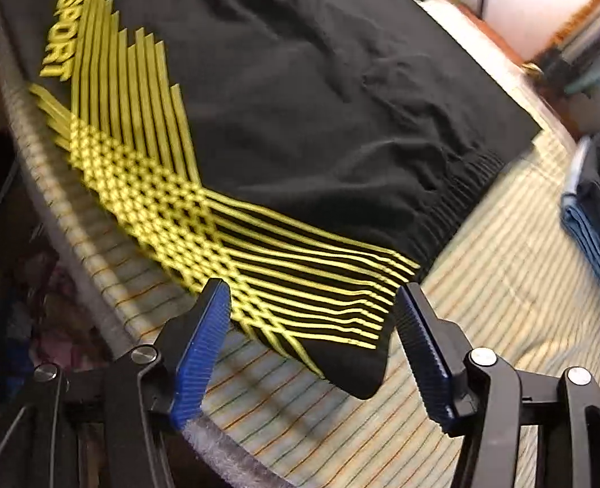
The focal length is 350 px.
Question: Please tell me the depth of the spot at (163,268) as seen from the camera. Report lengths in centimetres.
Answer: 15.0 centimetres

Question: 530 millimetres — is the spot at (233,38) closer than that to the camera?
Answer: Yep

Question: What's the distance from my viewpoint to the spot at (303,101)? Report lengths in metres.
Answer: 0.226 metres

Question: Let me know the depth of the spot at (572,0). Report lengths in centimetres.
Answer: 30.0 centimetres

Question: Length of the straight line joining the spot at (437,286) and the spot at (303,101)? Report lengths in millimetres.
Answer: 152 millimetres

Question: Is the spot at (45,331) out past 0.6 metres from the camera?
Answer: Nope

